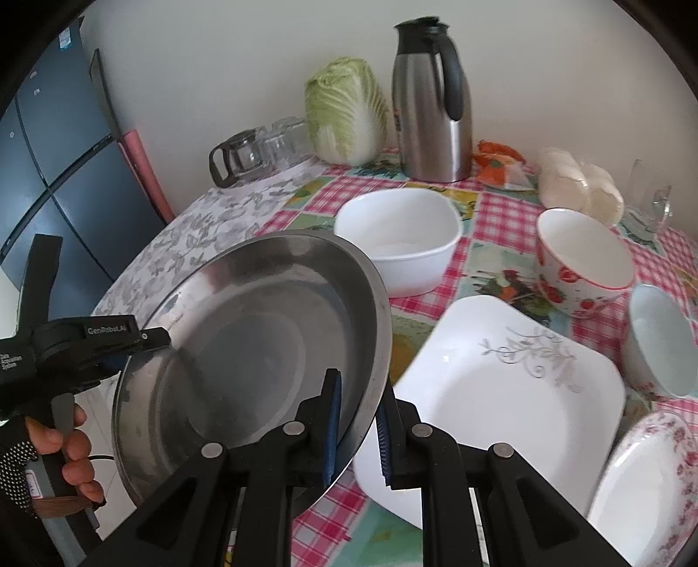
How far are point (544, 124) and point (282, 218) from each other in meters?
0.53

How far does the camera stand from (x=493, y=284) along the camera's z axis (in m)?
0.24

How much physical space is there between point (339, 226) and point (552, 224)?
0.696ft

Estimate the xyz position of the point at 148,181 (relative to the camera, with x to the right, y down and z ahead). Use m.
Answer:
(-1.112, -0.684, 1.012)

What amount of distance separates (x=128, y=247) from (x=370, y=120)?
1.30 metres

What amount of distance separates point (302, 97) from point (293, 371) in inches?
26.43

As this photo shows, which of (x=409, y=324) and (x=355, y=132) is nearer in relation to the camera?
(x=409, y=324)

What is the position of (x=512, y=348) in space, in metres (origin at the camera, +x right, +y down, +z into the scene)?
(0.124, 0.032, 0.181)

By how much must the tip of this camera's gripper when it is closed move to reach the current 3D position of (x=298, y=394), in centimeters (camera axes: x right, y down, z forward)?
(-3.4, 1.5, 2.1)

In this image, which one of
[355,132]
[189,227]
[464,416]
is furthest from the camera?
[189,227]

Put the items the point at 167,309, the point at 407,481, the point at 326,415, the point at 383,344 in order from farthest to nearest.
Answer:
the point at 167,309
the point at 383,344
the point at 326,415
the point at 407,481

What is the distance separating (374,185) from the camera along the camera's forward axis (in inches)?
15.55

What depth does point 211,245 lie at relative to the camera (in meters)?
0.38

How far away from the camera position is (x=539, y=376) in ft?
0.55

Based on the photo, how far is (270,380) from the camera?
15.9 cm

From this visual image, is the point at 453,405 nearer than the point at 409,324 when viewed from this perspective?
Yes

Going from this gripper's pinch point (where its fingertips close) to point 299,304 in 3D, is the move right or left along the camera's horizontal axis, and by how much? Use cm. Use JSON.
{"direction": "left", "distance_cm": 3.9}

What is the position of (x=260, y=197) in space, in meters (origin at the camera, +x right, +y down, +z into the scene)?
(-0.177, -0.207, 0.456)

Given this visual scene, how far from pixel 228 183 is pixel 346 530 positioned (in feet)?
2.08

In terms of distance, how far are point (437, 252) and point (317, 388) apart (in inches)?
5.00

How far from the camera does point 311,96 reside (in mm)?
343

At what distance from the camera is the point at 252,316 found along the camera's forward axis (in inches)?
7.58

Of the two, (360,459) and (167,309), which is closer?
(360,459)

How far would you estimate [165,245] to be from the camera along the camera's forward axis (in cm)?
43.9

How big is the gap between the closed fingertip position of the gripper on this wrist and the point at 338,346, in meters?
0.04

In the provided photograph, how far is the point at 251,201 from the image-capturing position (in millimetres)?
457

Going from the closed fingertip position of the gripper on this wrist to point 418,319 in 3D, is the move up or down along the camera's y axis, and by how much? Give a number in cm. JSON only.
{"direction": "up", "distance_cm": 2.6}
